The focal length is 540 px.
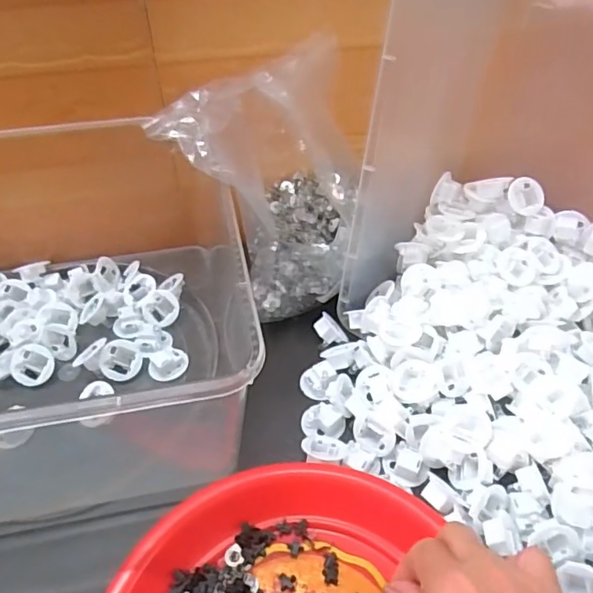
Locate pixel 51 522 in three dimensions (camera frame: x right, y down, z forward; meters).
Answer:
(-0.168, 0.155, 0.373)

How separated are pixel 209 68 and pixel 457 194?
0.800 feet

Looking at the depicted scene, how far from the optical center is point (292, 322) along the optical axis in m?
0.50

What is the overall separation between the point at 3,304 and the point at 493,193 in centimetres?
44.6

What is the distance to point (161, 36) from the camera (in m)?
0.44

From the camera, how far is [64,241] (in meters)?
0.55

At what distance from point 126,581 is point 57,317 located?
244 millimetres

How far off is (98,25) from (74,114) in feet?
0.25

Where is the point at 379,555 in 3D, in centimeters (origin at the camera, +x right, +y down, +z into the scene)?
(5.2, 16.4, 34.4)

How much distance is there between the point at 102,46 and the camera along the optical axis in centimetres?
42.6

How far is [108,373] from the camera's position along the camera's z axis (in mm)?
445

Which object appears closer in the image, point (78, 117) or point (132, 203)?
point (78, 117)

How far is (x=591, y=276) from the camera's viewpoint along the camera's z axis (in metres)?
0.44

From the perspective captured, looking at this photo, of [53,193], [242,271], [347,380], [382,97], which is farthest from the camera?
[53,193]

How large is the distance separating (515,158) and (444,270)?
124mm

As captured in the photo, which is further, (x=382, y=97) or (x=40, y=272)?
(x=40, y=272)

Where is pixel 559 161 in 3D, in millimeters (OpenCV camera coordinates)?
(229, -117, 474)

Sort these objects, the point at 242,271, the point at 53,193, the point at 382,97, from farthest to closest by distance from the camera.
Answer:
the point at 53,193 > the point at 382,97 > the point at 242,271

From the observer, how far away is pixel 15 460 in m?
0.40

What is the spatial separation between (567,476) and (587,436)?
4.3cm

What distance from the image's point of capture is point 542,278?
0.46 m

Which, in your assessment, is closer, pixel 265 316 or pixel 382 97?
pixel 382 97

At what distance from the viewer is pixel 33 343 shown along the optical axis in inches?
18.03
